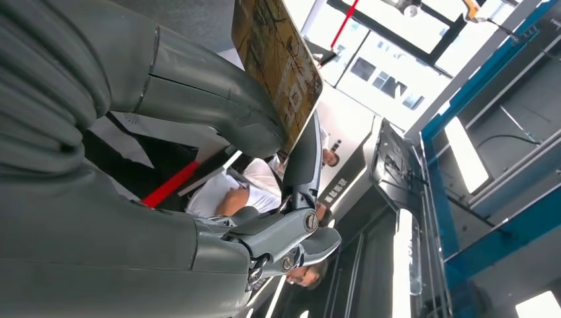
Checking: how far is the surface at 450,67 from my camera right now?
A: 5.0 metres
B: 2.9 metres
A
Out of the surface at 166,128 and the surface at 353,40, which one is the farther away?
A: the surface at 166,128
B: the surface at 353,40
B
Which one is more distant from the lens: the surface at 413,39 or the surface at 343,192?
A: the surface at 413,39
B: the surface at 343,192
B
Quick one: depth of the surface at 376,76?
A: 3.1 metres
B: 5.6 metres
B
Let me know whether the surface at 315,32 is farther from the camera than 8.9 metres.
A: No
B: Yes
A
